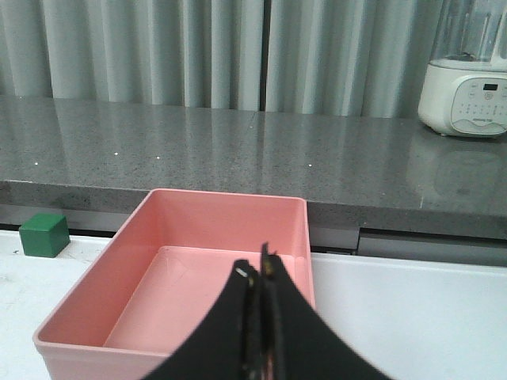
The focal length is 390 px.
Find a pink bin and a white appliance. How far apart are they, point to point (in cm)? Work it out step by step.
Pink bin: at (159, 276), depth ≈ 56.9 cm
White appliance: at (463, 95), depth ≈ 91.3 cm
Difference across the image ≈ 71.2 cm
Depth difference = 91.3 − 56.9 = 34.4 cm
Distance = √(difference across the image² + depth difference²) = √(71.2² + 34.4²) = 79.1 cm
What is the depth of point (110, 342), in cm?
45.3
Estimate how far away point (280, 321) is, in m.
0.079
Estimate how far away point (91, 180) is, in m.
0.655
